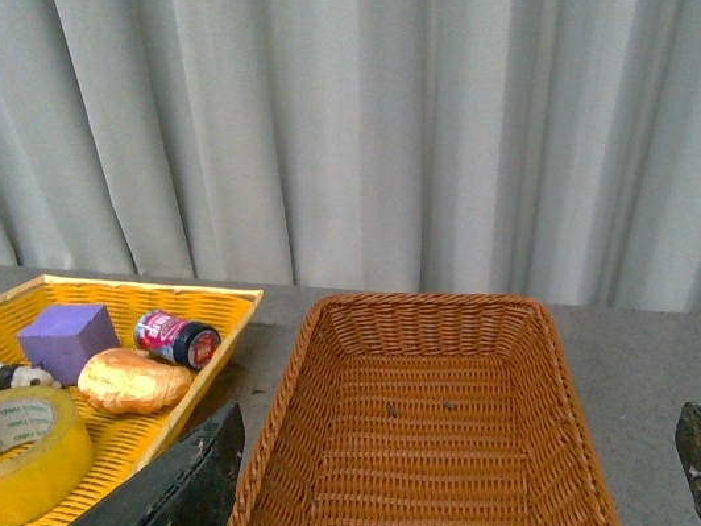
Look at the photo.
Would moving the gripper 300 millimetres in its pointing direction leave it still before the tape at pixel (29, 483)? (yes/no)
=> No
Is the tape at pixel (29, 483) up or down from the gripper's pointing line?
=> You'd move down.
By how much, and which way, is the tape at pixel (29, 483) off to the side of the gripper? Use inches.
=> 10.9 inches to the left.
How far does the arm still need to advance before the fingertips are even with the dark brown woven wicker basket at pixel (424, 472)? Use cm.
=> Still 21.2 centimetres.
